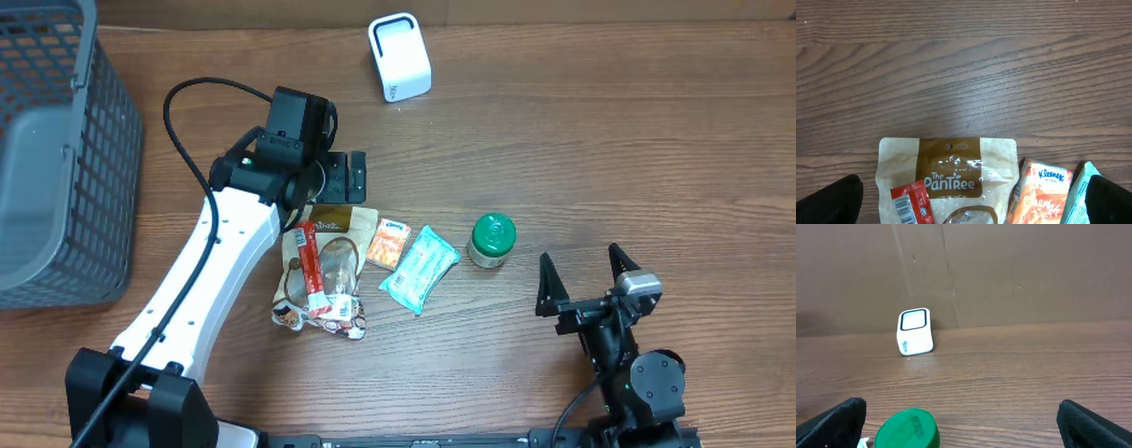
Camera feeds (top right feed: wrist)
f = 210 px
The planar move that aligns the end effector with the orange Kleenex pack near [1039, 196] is 7.2 centimetres to the right and 10.7 centimetres down.
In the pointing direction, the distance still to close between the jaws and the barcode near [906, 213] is 7.0 centimetres.
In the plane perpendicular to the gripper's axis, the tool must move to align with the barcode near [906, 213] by 6.3 centimetres to the left and 10.6 centimetres down.
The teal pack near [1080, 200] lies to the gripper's right.
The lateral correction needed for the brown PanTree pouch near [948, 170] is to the left.
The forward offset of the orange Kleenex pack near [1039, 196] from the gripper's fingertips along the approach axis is 9.1 centimetres.
